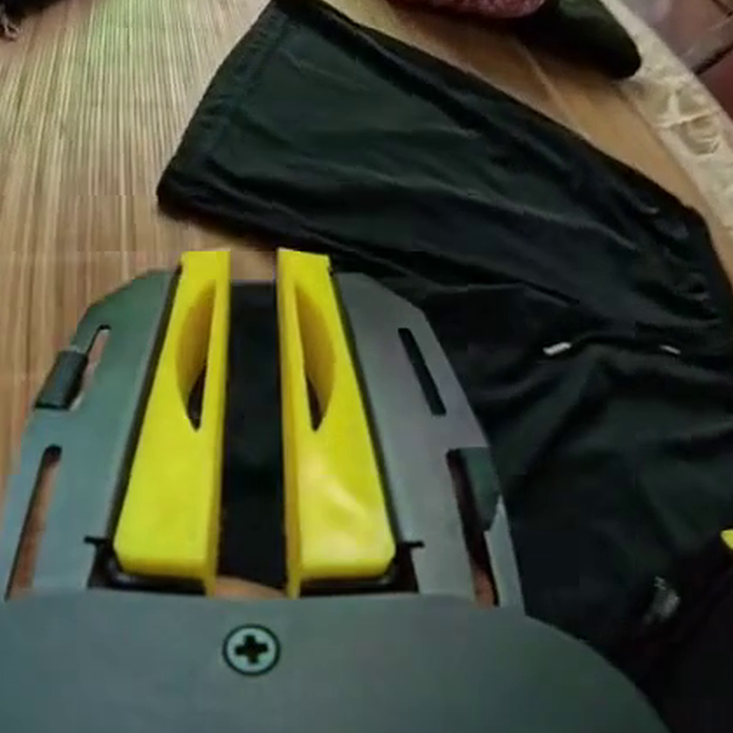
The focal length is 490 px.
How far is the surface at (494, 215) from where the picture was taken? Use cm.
35.4 cm.
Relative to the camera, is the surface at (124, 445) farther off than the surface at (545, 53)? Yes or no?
No.
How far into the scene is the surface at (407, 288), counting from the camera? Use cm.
28.4 cm.
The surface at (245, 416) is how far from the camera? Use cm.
21.8 cm.
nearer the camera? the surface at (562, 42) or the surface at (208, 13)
The surface at (208, 13).
